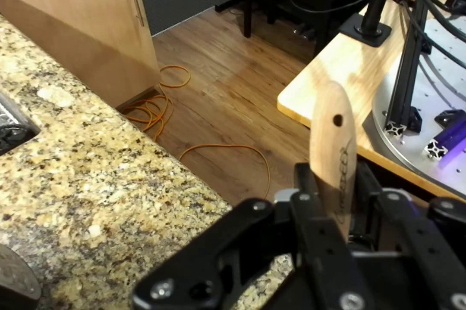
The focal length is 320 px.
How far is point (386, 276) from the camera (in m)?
0.087
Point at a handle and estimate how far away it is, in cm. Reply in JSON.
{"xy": [332, 129], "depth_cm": 14.6}
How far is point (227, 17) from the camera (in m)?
2.167
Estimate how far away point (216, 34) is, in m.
2.046
